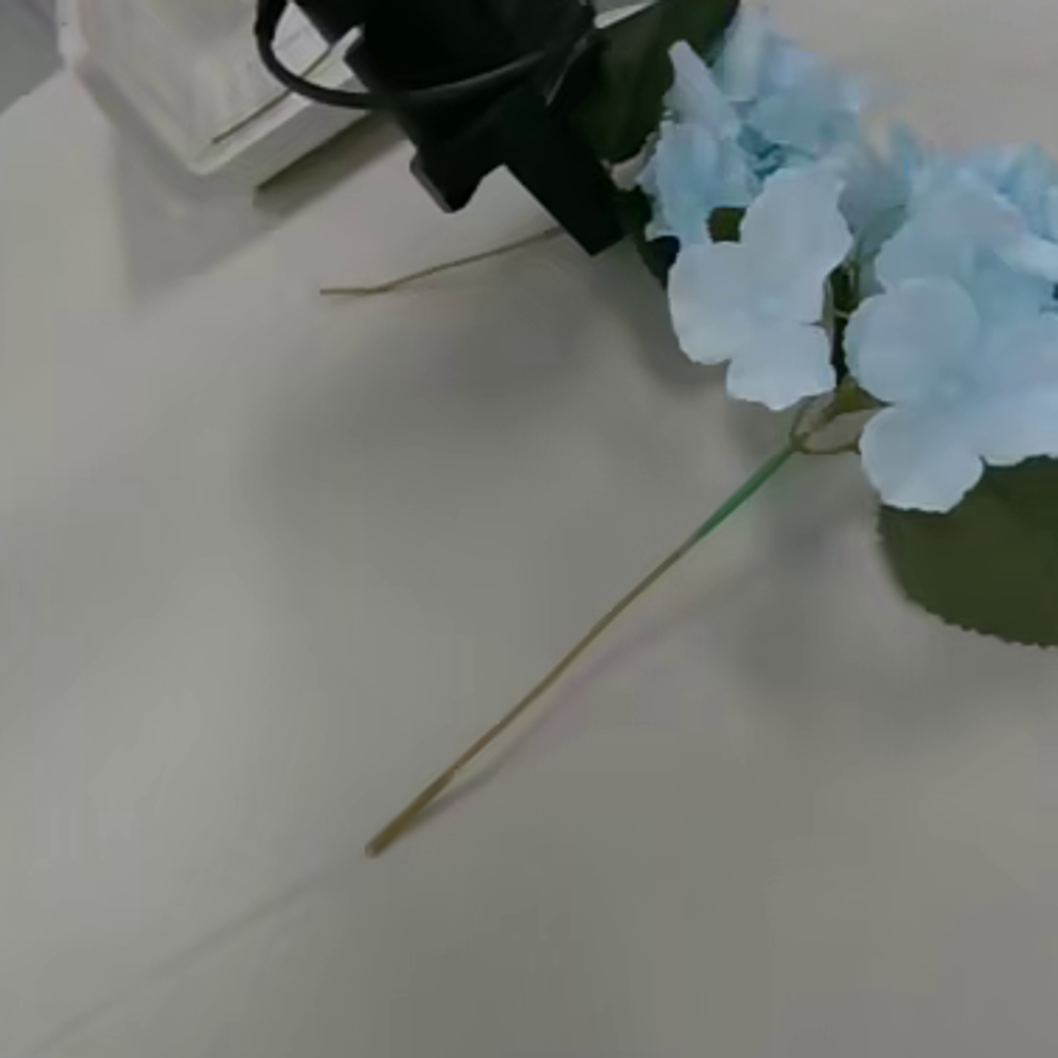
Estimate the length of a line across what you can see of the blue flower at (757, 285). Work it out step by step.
Actual size ≈ 6.0 cm
Endpoints: (743, 399), (770, 181)
Size in the image = sqrt((770 - 743)^2 + (399 - 181)^2) = 220 px
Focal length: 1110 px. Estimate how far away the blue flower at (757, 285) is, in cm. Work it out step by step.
Distance from the camera = focal length * actual size / size in the image = 1110 * 6.0 / 220 = 30.3 cm
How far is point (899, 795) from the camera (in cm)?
32.2
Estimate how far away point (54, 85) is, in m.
0.93
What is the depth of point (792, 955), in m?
0.31
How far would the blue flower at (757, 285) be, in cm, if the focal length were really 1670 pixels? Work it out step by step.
Distance from the camera = focal length * actual size / size in the image = 1670 * 6.0 / 220 = 45.5 cm
